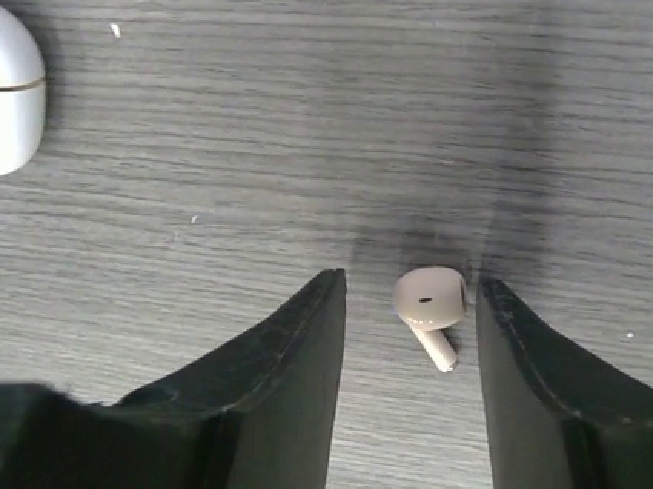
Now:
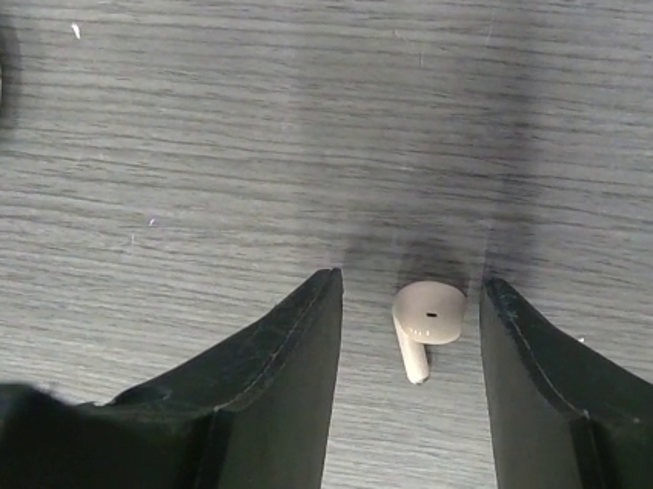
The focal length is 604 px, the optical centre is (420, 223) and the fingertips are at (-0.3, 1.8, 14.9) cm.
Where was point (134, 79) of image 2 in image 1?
[173, 77]
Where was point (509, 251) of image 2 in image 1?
[554, 245]
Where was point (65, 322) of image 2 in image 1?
[113, 316]
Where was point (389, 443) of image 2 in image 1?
[433, 436]
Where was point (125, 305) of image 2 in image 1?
[170, 300]
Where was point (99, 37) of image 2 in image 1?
[138, 36]
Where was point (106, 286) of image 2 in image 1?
[152, 282]
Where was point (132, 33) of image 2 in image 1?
[171, 30]
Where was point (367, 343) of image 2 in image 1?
[410, 338]
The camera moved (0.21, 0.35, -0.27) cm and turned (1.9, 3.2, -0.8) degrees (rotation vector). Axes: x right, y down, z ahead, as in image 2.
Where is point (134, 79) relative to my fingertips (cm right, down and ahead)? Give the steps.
Match in image 1: (173, 77)
Lens distortion: small
Corrected for the turn = (173, 77) rotated by (-1.9, -3.2, 0.8) degrees = (137, 91)
Disparity in y = 91 − 79 = 12 px
Pixels from centre = 91 − 223 = -132 px
Depth = (focal length × move down − pixels from centre × move ahead) ÷ disparity = (604 × 0.35 − (-132) × (-0.27)) ÷ 12 = (211.4 − 35.64) ÷ 12 = 175.76 ÷ 12 = 14.6 cm
Right of the camera = (x − centre x) × depth ÷ focal length = (134 − 420) × 14.6 ÷ 604 = -6.9 cm
Down from the camera = (y − centre y) × depth ÷ focal length = (79 − 223) × 14.6 ÷ 604 = -3.5 cm
From the fingertips = (right, down, depth) − fingertips = (-6.9, -3.5, 14.6) − (-0.3, 1.8, 14.9) = (-6.6, -5.3, -0.3) cm
Between the fingers? no
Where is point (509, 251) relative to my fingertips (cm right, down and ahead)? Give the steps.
Match in image 1: (554, 245)
Lens distortion: small
Corrected for the turn = (554, 245) rotated by (-1.9, -3.2, 0.8) degrees = (519, 266)
Disparity in y = 266 − 251 = 15 px
Pixels from centre = 266 − 223 = 43 px
Depth = (focal length × move down − pixels from centre × move ahead) ÷ disparity = (604 × 0.35 − 43 × (-0.27)) ÷ 15 = (211.4 − (-11.61)) ÷ 15 = 223.01 ÷ 15 = 14.9 cm
Right of the camera = (x − centre x) × depth ÷ focal length = (509 − 420) × 14.9 ÷ 604 = 2.2 cm
Down from the camera = (y − centre y) × depth ÷ focal length = (251 − 223) × 14.9 ÷ 604 = 0.7 cm
From the fingertips = (right, down, depth) − fingertips = (2.2, 0.7, 14.9) − (-0.3, 1.8, 14.9) = (2.5, -1.1, 0.0) cm
Between the fingers? maybe
